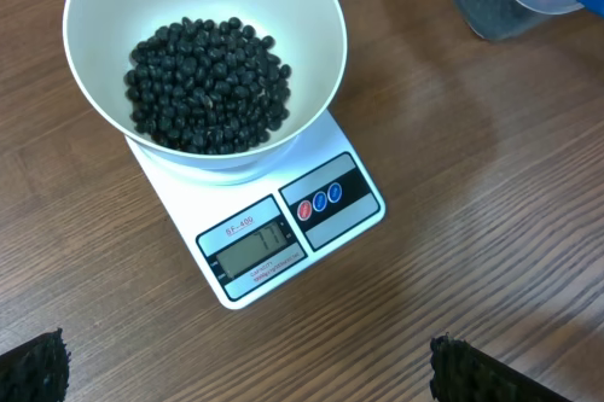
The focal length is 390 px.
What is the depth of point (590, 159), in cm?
37.1
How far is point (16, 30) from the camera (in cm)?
32.5
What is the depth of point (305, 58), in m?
0.284
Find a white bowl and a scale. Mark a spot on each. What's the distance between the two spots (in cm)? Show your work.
White bowl: at (108, 24), depth: about 25.8 cm
Scale: at (263, 216), depth: about 29.6 cm
Difference in the image plane: about 16.4 cm
Depth difference = 29.6 - 25.8 = 3.8 cm
Straight-line distance = sqrt(difference in the image plane^2 + depth difference^2) = sqrt(16.4^2 + 3.8^2) = 16.8 cm
